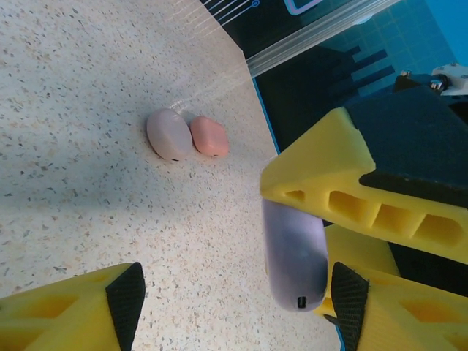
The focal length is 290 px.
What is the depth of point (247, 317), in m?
0.285
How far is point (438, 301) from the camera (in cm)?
6.5
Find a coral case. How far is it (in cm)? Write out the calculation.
Pixel: (210, 136)
Edges: (203, 116), (215, 156)
Apparent size = √((215 − 203)² + (156 − 116)²) = 42 px
Actual size ≈ 4.6 cm
Depth = focal length × actual size ÷ apparent size = 290 × 4.6 ÷ 42 = 31.8 cm
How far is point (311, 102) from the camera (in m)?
0.712
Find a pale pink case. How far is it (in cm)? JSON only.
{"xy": [170, 134], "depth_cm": 24.3}
